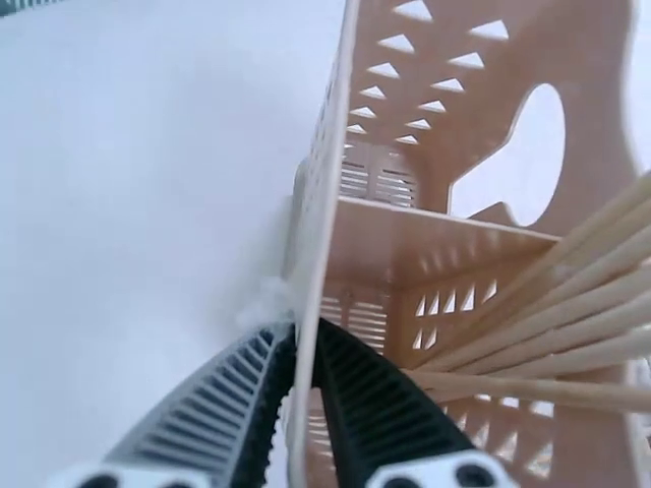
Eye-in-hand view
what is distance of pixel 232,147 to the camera The camera is separated from pixel 232,147 by 30.9cm.
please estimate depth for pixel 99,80 Pixel 99,80 lies at roughly 33.1cm from the camera.
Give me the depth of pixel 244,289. The estimated depth of pixel 244,289 from the camera is 29.8cm.
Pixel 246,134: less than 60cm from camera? yes
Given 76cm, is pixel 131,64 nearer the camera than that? yes
